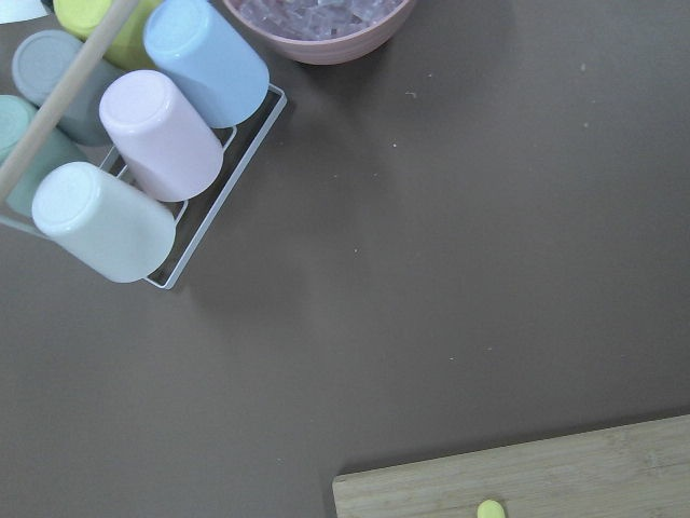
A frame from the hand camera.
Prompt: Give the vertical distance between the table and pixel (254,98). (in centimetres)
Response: 9.6 centimetres.

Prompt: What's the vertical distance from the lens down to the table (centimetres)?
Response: 47.5 centimetres.

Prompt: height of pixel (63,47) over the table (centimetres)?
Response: 16.6 centimetres.

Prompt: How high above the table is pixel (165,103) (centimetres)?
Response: 15.9 centimetres.

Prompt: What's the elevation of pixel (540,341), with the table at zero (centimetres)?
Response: 0.0 centimetres.

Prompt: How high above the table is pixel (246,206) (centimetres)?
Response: 0.0 centimetres.

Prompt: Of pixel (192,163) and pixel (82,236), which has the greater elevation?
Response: Pixel (82,236).

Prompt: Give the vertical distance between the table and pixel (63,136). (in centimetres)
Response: 13.1 centimetres.

